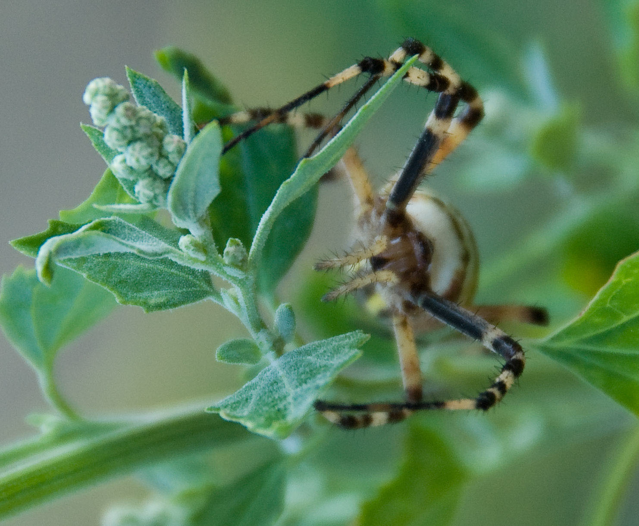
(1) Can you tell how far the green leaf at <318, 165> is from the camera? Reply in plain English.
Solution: The distance between the lens and the green leaf at <318, 165> is 8.6 centimetres.
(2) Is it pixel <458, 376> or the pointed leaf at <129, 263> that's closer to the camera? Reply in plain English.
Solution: Between pixel <458, 376> and the pointed leaf at <129, 263>, the one closer to the camera is the pointed leaf at <129, 263>.
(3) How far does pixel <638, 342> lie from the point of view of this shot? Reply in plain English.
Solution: Looking through the camera, pixel <638, 342> is about 10.1 centimetres away.
